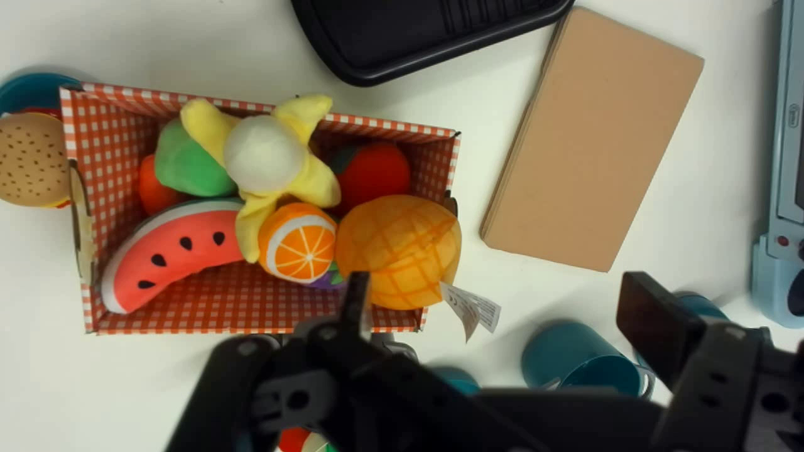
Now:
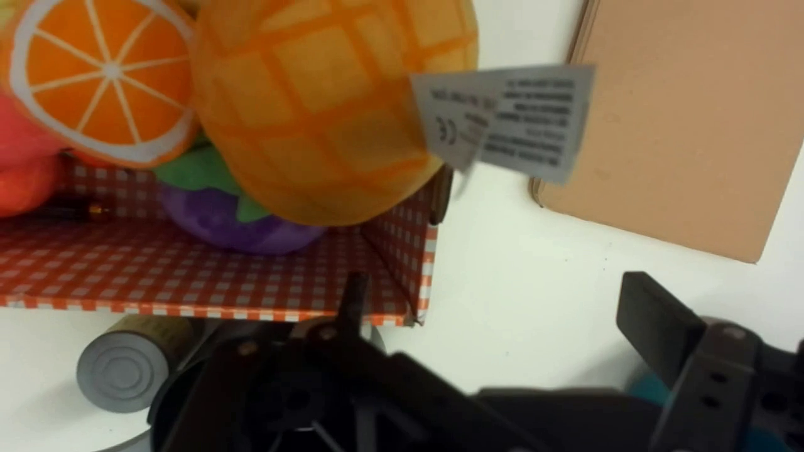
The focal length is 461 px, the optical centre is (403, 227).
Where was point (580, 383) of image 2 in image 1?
[502, 341]
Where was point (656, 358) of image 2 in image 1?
on the gripper
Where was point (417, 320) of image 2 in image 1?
[419, 329]
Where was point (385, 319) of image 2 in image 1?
[404, 329]
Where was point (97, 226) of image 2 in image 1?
[230, 271]
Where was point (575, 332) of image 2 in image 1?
[500, 313]
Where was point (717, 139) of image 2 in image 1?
[590, 206]
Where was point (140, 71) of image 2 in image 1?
[319, 254]
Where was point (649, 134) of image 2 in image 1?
[551, 204]
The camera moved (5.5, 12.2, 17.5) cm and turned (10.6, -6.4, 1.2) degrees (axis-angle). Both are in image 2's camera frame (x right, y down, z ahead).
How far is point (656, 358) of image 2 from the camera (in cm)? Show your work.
In image 1: it moves with the camera, so can't triangulate
Depth by eye ≈ 13.6 cm
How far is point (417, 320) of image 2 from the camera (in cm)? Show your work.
In image 1: (419, 329)
Lens distortion: small
Without the rotation = (419, 329) rotated by (-10.6, 6.4, -1.2) degrees = (477, 424)
Parallax in y = 424 − 320 = 104 px
Pixels from centre = 424 − 227 = 197 px
Depth = (focal length × move down − pixels from centre × move ahead) ÷ parallax = (461 × 12.2 − 197 × 17.5) ÷ 104 = (5624.2 − 3447.5) ÷ 104 = 2176.7 ÷ 104 = 20.9 cm
